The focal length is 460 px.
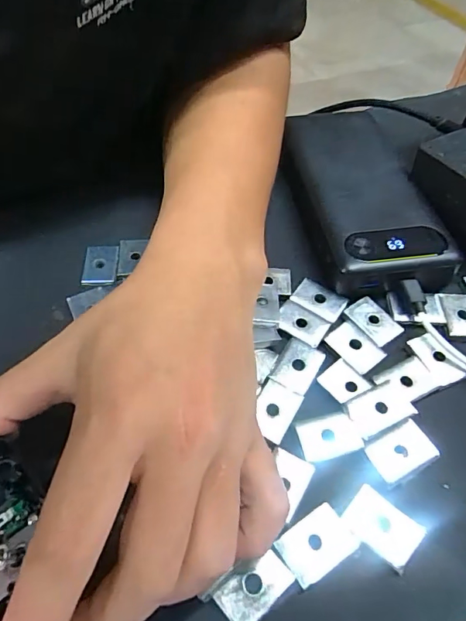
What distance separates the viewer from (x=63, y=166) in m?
0.297

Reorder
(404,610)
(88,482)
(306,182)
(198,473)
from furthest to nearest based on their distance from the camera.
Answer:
(306,182) > (404,610) > (198,473) > (88,482)

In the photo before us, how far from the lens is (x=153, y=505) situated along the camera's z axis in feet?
0.492

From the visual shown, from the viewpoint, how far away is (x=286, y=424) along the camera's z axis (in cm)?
21.7

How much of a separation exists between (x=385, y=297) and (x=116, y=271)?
0.516ft

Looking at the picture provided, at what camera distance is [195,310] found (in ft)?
0.599

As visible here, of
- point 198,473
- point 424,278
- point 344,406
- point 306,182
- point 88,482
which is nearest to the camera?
point 88,482

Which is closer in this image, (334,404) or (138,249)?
(334,404)

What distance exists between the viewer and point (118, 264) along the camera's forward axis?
27.3 centimetres

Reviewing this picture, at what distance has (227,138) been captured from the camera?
0.815 ft

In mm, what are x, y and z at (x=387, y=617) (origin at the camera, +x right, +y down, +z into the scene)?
(58, 116, 182)

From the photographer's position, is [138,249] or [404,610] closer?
[404,610]

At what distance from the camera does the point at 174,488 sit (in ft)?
0.500

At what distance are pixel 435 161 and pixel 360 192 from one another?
4.8 centimetres

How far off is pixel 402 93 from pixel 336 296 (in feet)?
8.211

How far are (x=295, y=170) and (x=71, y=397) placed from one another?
0.684 feet

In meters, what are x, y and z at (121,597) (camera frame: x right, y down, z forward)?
(-0.034, 0.088, 0.145)

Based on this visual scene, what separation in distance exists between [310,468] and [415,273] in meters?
0.128

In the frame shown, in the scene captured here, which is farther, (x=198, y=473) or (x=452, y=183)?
(x=452, y=183)

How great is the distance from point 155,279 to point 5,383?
7.2cm

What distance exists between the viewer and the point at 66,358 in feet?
0.594

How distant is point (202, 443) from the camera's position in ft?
0.516

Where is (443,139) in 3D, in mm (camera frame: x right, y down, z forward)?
(133, -109, 291)
